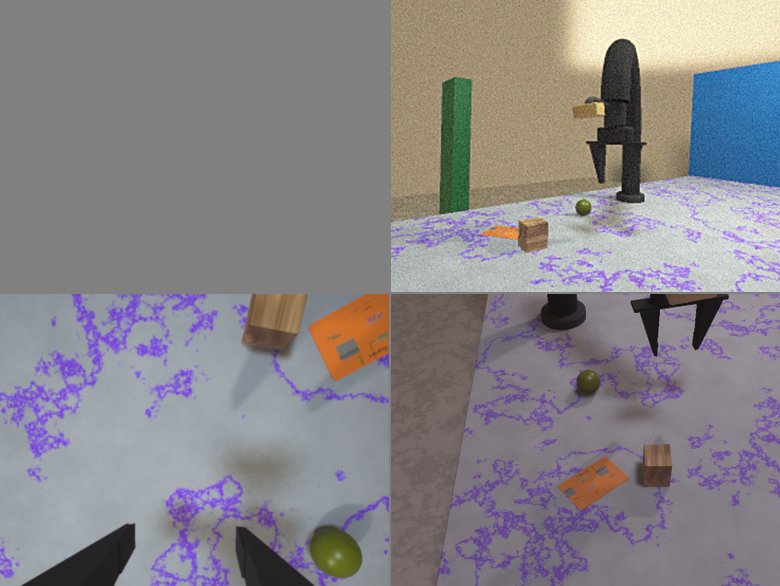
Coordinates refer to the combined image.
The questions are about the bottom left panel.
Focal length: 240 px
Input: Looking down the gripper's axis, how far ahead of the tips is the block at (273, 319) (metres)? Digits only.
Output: 0.050
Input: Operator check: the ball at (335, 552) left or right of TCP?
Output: right
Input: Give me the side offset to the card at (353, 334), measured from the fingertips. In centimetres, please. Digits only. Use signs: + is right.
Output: +13.9
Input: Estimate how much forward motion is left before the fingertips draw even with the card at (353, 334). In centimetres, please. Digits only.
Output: 9.2
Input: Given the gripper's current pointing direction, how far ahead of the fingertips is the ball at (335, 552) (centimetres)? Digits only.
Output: 6.2
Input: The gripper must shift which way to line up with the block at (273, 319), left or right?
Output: right
